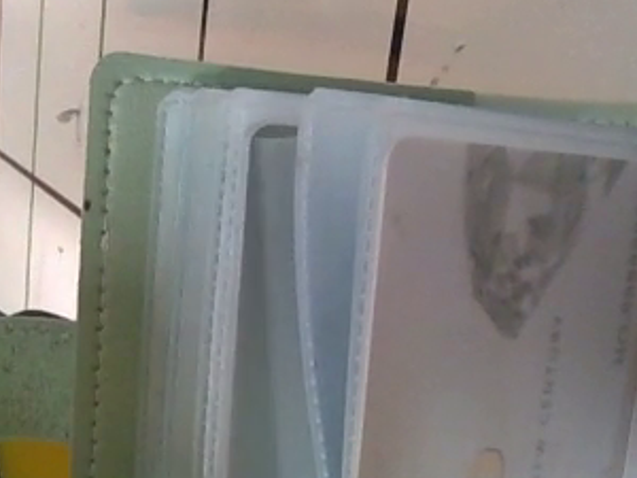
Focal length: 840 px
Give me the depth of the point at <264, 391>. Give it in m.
0.108 m
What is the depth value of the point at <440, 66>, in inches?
6.5 in
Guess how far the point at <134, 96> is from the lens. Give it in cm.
12.1 cm
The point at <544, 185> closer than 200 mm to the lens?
yes
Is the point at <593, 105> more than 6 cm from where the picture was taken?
yes
